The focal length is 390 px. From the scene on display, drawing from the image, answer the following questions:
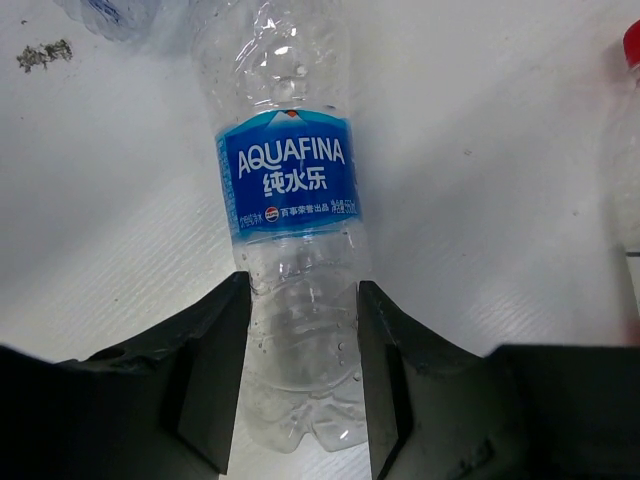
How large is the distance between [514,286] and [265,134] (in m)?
0.142

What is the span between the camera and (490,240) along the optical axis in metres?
0.197

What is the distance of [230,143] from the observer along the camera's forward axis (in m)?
0.151

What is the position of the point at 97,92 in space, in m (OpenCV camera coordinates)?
(-0.118, -0.080, 0.207)

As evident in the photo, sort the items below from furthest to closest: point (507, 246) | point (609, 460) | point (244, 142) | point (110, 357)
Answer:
point (507, 246) > point (244, 142) > point (110, 357) > point (609, 460)

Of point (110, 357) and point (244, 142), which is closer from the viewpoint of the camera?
point (110, 357)

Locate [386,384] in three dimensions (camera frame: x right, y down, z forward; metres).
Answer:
(0.014, 0.030, 0.083)

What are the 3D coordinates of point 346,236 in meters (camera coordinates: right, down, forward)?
(0.010, -0.003, 0.155)

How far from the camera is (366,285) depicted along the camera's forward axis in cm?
13.2

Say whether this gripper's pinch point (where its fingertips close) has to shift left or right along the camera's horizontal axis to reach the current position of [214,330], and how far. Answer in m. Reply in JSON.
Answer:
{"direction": "left", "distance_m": 0.020}

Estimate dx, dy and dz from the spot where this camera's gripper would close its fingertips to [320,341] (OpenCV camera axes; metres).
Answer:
(0.006, 0.021, 0.004)

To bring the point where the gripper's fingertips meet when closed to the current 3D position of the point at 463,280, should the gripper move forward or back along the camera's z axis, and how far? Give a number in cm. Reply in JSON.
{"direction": "forward", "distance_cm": 4.7}

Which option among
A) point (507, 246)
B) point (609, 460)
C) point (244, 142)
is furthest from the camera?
point (507, 246)

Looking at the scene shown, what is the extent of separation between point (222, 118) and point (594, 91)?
189 millimetres

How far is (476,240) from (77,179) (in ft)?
0.687

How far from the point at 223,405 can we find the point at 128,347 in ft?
0.121

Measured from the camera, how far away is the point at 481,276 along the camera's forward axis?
7.71 inches

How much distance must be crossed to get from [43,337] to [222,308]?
15.5 cm

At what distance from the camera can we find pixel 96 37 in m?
0.208

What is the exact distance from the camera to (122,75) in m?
0.207

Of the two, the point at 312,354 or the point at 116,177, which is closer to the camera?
the point at 312,354

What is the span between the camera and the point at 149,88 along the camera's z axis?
0.206 meters

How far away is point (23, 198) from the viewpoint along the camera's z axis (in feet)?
0.676

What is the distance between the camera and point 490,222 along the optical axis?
19.7cm

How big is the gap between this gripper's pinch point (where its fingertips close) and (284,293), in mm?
8

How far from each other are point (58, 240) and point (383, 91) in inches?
7.35
